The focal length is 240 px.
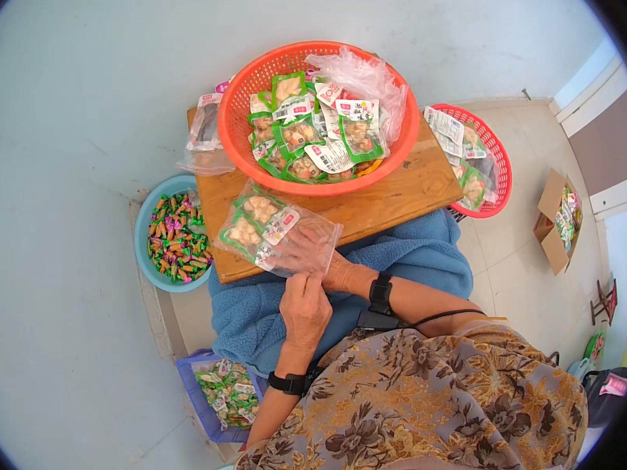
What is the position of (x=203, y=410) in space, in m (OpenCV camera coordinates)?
(-0.462, 0.783, 0.769)

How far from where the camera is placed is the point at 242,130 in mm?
474

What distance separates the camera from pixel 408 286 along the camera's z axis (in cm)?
37.0

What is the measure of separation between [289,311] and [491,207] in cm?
67.5

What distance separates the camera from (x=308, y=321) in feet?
1.156

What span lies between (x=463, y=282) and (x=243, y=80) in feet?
2.095

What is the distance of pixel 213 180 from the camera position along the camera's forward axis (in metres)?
0.519

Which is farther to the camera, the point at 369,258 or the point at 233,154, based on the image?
the point at 369,258

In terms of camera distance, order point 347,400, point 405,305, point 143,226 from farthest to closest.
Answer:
point 143,226
point 405,305
point 347,400

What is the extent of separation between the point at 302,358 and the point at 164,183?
0.960 metres

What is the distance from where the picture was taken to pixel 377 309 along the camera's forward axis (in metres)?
0.391

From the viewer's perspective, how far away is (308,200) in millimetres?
501

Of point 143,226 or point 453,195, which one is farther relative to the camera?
point 143,226

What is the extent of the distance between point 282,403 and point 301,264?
0.820ft

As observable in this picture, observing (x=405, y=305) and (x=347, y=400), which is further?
(x=405, y=305)

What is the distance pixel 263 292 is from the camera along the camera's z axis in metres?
0.502

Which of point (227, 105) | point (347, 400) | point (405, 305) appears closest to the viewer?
point (347, 400)

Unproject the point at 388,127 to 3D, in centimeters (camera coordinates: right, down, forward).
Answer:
(14.9, -20.8, 42.0)

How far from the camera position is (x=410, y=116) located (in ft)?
1.292

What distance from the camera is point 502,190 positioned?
1.999 feet

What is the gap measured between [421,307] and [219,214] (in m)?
0.446

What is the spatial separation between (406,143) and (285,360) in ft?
1.377

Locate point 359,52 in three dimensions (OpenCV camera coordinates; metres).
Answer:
(0.113, -0.408, 0.421)
